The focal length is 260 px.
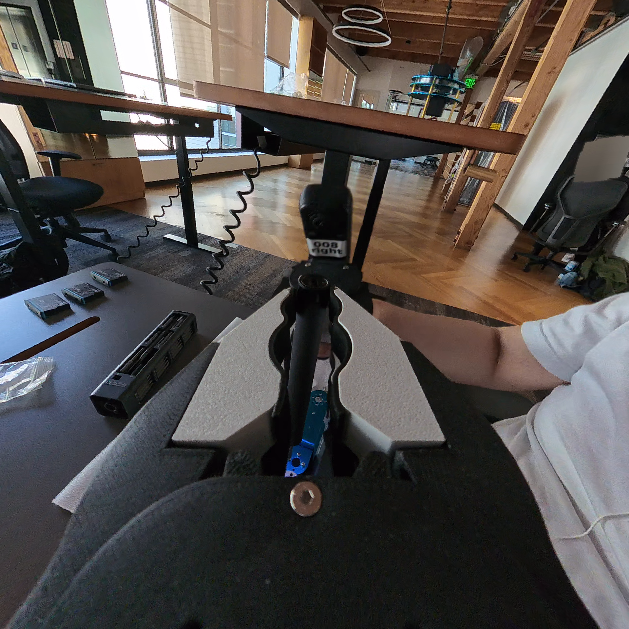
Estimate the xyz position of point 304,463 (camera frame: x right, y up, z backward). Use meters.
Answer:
(-0.009, -0.141, -0.249)

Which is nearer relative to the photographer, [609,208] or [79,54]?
[79,54]

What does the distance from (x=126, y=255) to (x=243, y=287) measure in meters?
0.958

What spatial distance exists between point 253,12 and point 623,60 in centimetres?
553.9

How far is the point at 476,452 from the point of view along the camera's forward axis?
0.200 feet

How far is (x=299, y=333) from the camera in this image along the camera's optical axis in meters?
0.146

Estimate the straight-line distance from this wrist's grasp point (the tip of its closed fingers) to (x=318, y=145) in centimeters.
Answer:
64.4

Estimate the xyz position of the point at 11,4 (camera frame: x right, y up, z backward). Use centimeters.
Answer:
(-213.4, 219.0, -186.2)

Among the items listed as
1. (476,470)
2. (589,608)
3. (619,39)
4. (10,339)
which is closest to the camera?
(476,470)

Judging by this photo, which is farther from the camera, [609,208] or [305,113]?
[609,208]

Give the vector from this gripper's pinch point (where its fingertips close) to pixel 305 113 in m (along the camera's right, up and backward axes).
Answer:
(-0.020, 0.435, -0.438)

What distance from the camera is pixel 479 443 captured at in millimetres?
63

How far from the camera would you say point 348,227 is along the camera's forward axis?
236 millimetres

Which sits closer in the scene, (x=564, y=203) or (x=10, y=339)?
(x=10, y=339)

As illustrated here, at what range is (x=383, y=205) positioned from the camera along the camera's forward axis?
479.8 centimetres

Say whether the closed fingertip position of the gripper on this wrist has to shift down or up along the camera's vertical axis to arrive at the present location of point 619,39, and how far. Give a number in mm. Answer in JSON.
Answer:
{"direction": "up", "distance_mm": 4016}

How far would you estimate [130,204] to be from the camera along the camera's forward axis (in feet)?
9.587

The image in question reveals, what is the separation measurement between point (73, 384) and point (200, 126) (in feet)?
5.814

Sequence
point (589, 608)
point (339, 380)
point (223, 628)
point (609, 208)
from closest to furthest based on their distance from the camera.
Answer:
point (223, 628) → point (339, 380) → point (589, 608) → point (609, 208)

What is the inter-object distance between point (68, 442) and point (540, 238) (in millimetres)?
4049

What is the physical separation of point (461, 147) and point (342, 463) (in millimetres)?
647

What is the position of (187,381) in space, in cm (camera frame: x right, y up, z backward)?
(-3.9, -2.0, -8.0)

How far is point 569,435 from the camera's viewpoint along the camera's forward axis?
0.276 metres

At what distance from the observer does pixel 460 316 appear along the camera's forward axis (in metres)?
1.985

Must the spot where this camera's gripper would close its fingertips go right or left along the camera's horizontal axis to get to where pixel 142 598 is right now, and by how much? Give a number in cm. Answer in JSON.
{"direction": "left", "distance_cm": 2.5}

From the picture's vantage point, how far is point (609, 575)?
0.213 m

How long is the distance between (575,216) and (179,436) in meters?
3.835
